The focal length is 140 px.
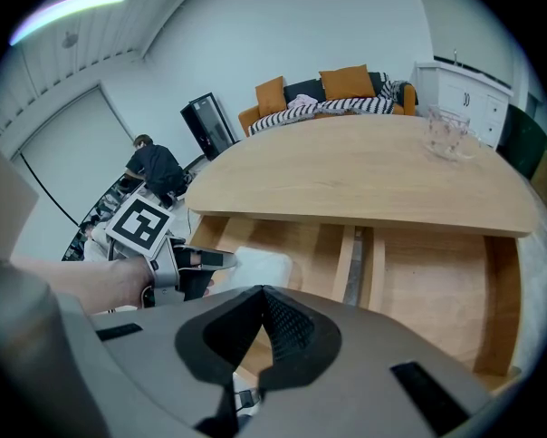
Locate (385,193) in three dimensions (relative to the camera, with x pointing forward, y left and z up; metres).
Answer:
(0.152, -0.146, 0.033)

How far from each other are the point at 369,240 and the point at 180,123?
340.3 cm

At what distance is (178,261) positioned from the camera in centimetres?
15.2

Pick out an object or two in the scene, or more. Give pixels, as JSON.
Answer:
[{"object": "clear glass", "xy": [445, 131]}]

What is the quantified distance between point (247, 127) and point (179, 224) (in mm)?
1296

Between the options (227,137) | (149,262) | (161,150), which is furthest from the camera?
(227,137)

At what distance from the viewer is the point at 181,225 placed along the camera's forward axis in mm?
1193

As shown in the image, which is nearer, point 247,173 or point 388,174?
point 388,174

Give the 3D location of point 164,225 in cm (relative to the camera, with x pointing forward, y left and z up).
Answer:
(13.5, 12.9, -0.7)

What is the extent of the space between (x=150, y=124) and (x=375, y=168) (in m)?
3.246

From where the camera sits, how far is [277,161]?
0.295 metres

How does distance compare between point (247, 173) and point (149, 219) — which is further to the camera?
point (247, 173)

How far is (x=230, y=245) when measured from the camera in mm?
328

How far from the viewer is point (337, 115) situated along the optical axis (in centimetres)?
95.7

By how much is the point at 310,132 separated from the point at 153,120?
3.070m

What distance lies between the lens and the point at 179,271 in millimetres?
152

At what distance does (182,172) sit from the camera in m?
1.414

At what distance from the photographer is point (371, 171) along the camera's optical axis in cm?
18.4
